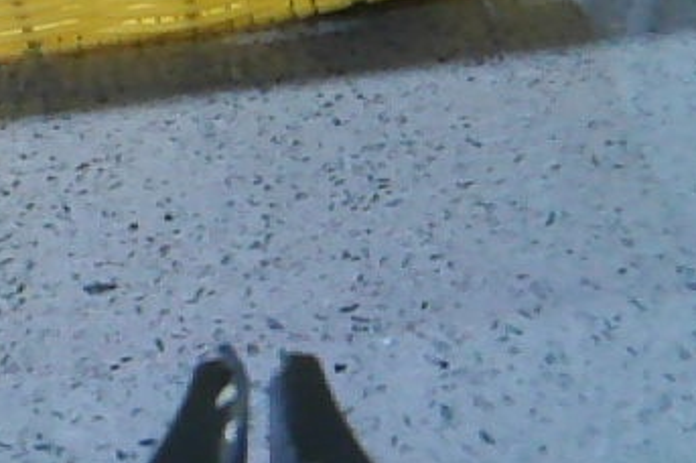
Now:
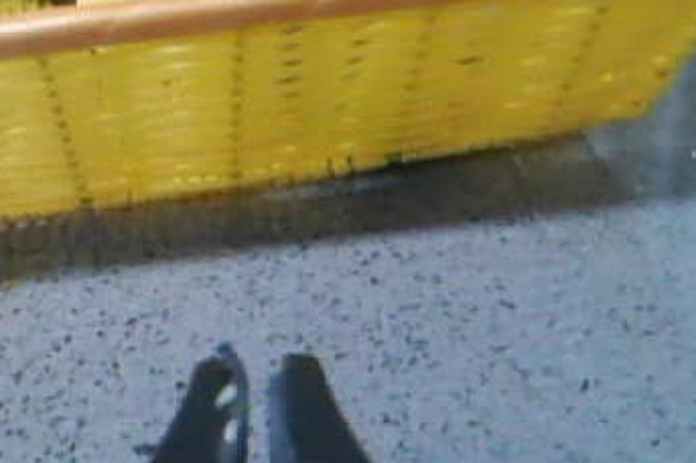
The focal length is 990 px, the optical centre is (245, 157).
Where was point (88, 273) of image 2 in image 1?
[37, 119]
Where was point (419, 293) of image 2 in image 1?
[383, 133]
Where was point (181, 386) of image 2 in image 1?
[135, 228]
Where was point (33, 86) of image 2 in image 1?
out of view
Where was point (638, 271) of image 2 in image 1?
[609, 107]
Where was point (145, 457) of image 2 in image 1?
[96, 297]
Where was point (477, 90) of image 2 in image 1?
out of view
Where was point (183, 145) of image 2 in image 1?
out of view
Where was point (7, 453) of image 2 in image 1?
out of view
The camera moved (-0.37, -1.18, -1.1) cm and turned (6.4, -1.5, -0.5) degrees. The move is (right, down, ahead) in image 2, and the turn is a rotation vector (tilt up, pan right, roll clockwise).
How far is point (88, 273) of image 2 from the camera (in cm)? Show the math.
Match in image 1: (37, 119)
Lens distortion: small
Corrected for the turn = (37, 119) rotated by (-6.4, 1.5, 0.5) degrees = (63, 228)
Shift in y = 228 - 273 = -45 px
Pixels from centre = 228 - 157 = 71 px
Depth = (focal length * move down - pixels from centre * move ahead) / shift = (990 * (-1.18) - 71 * (-1.1)) / (-45) = (-1168.2 - (-78.1)) / (-45) = -1090.1 / (-45) = 24.2 cm
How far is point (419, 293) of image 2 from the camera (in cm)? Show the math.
Match in image 1: (383, 133)
Lens distortion: small
Corrected for the turn = (383, 133) rotated by (-6.4, 1.5, 0.5) degrees = (410, 245)
Shift in y = 245 - 293 = -48 px
Pixels from centre = 245 - 157 = 88 px
Depth = (focal length * move down - pixels from centre * move ahead) / shift = (990 * (-1.18) - 88 * (-1.1)) / (-48) = (-1168.2 - (-96.8)) / (-48) = -1071.4 / (-48) = 22.3 cm
